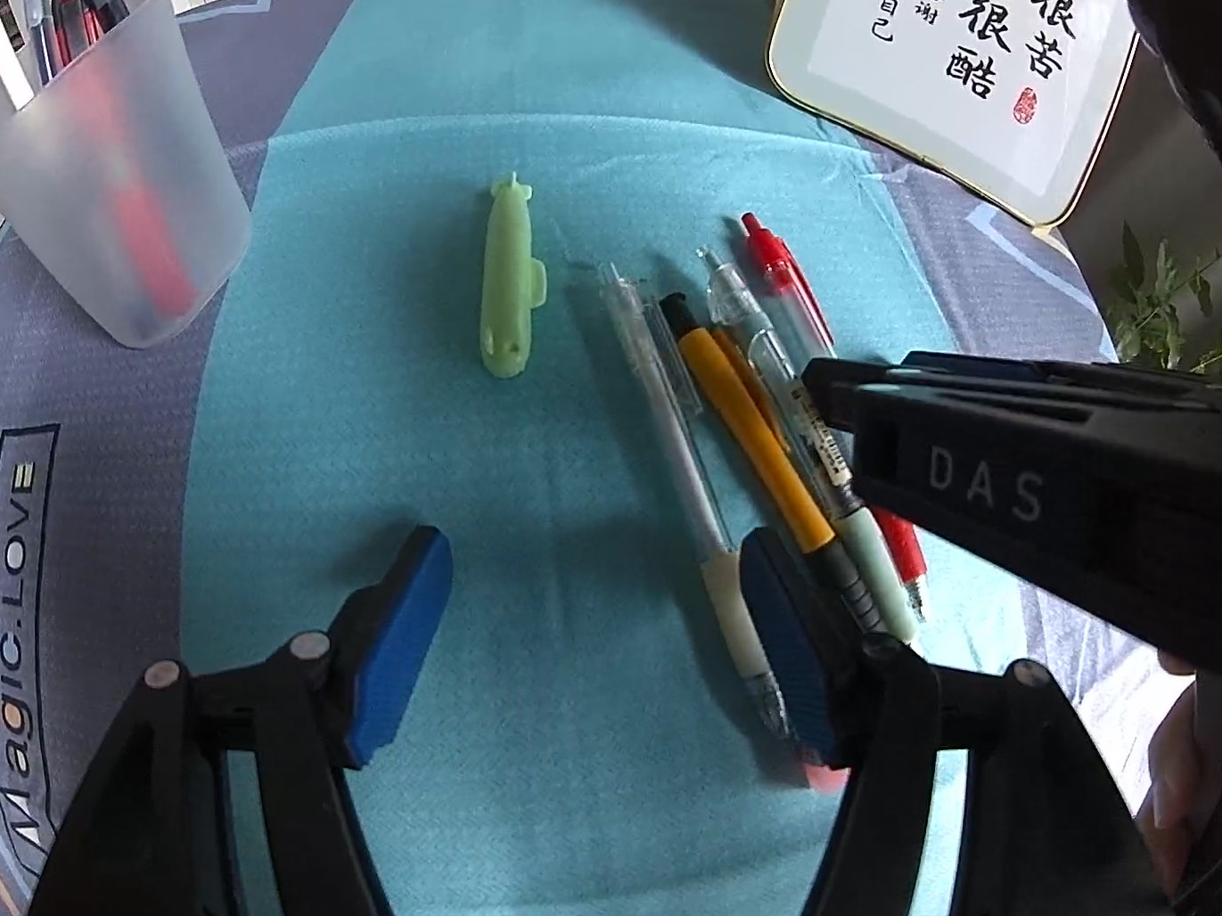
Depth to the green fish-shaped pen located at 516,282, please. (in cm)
around 14.4 cm
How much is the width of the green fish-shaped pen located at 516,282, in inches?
around 0.7 in
